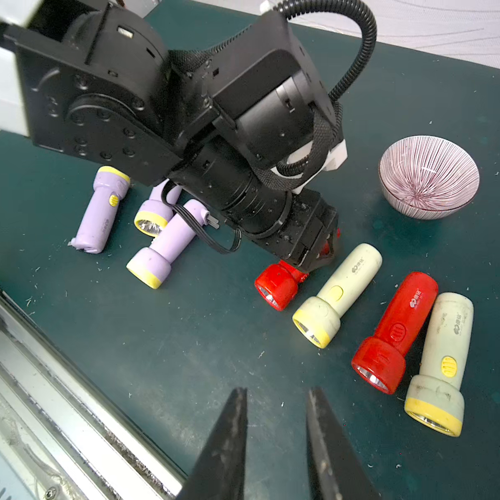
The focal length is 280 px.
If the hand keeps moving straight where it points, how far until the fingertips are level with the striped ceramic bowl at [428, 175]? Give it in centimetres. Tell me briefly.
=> Roughly 32.2 cm ahead of the tips.
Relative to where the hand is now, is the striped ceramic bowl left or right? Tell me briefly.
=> Pretty sure it's right.
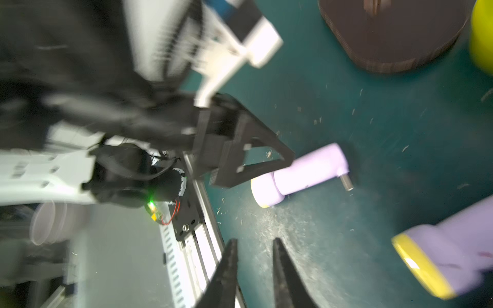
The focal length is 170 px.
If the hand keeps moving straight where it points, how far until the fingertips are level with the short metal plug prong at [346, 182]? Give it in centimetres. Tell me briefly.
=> Roughly 11.5 cm ahead of the tips.
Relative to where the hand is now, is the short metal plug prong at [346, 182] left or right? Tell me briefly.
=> Pretty sure it's right.
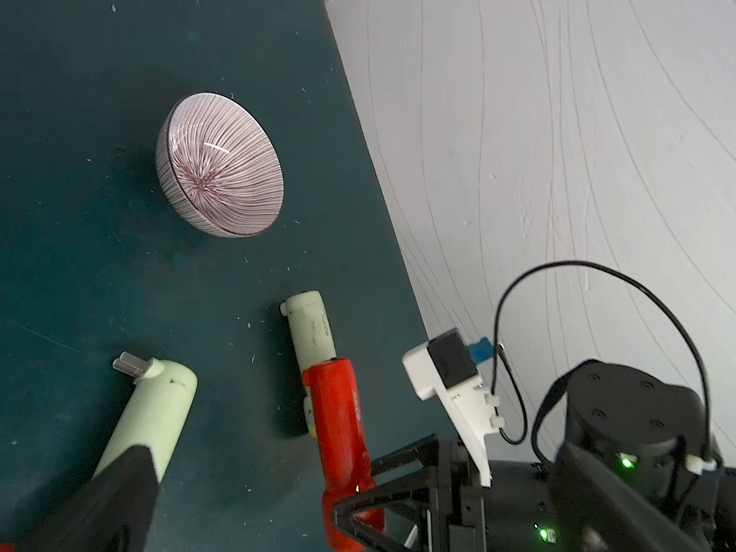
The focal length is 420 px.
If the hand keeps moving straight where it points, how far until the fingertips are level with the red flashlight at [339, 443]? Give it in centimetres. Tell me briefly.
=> Roughly 15.1 cm ahead of the tips.
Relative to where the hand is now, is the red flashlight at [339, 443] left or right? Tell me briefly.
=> Pretty sure it's left.
